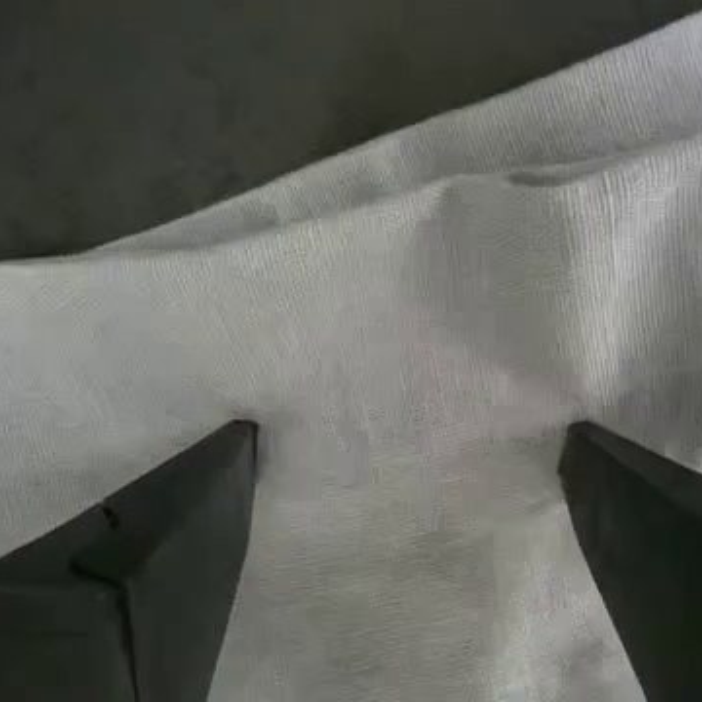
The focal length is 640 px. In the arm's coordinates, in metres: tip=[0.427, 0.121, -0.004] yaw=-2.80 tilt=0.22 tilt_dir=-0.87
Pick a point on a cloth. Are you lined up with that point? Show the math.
Cloth: pixel (406, 369)
Where the gripper would land: (423, 453)
Error right in the image ≈ -0.003 m
Error up in the image ≈ 0.015 m
Image right, in the arm's axes = (cos(yaw), sin(yaw)) = (cos(-2.80), sin(-2.80)) = (-0.942, -0.335)
Image up, in the arm's axes = (-sin(yaw), cos(yaw)) = (0.335, -0.942)
Move = error right * image right + error up * image up = -0.003 * (-0.942, -0.335) + 0.015 * (0.335, -0.942) = (0.008, -0.013) m
New position = tip + move = (0.427, 0.121) + (0.008, -0.013) = (0.435, 0.108) m
Distance to move = sqrt(0.008^2 + (-0.013)^2) = 0.015 m
Lined up (within 0.02 m)? 0.015 < 0.02, so yes
